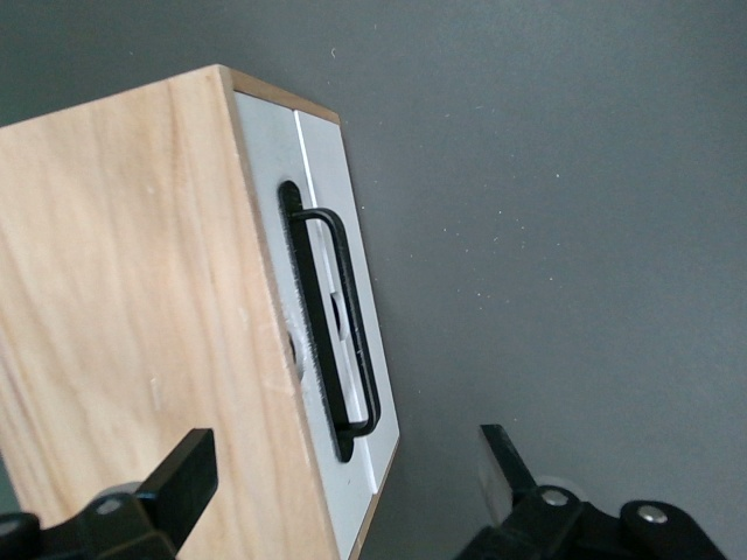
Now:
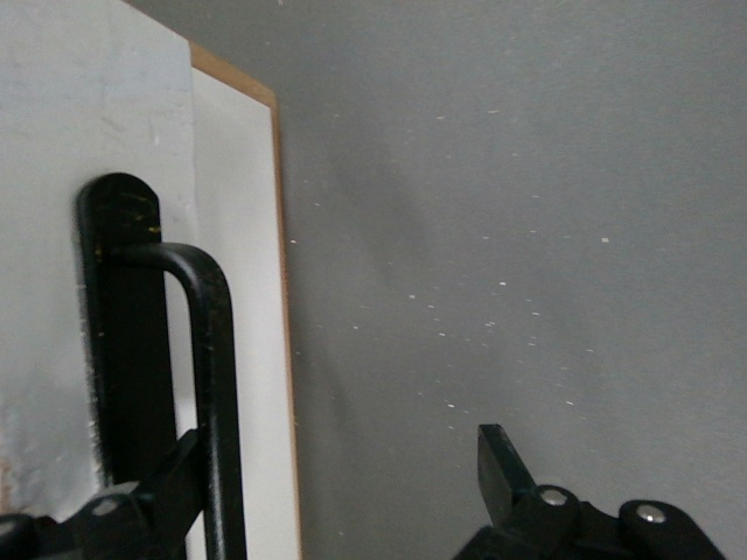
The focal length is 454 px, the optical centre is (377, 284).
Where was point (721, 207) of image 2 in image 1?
[623, 144]
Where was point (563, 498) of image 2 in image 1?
on the gripper
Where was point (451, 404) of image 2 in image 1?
[479, 294]
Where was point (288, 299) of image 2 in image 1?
[365, 246]
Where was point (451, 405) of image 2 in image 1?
[479, 295]
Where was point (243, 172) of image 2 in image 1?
[334, 168]
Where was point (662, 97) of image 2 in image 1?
[579, 84]
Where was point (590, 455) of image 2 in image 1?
[569, 310]
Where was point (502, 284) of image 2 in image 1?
[500, 212]
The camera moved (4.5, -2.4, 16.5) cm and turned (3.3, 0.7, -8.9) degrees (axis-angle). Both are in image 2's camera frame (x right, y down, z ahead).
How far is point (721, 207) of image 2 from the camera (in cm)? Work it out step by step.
In image 1: (623, 144)
Lens distortion: small
Without the rotation = (623, 144) rotated by (-3.3, -0.7, 8.9) degrees = (629, 211)
Shift in x = 629 - 721 = -92 px
Pixels from centre = 629 - 377 = 252 px
Depth = (focal length · move right - pixels from centre · move ahead) / shift = (454 · 4.5 - 252 · 16.5) / (-92) = (2043 - 4158) / (-92) = -2115 / (-92) = 23.0 cm
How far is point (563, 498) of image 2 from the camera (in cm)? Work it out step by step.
In image 1: it moves with the camera, so can't triangulate
Depth ≈ 10.3 cm
